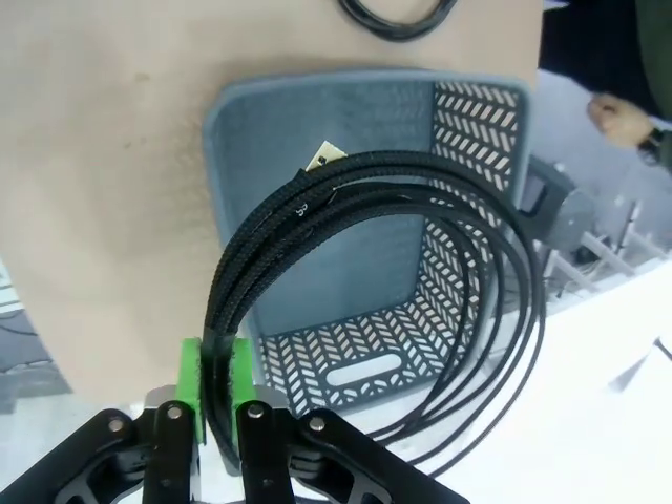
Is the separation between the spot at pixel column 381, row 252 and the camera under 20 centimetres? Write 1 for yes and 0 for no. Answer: 0
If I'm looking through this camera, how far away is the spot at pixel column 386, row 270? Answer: ~44.0 centimetres
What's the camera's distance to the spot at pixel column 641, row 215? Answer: ~205.7 centimetres
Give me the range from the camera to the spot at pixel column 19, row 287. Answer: ~28.8 centimetres
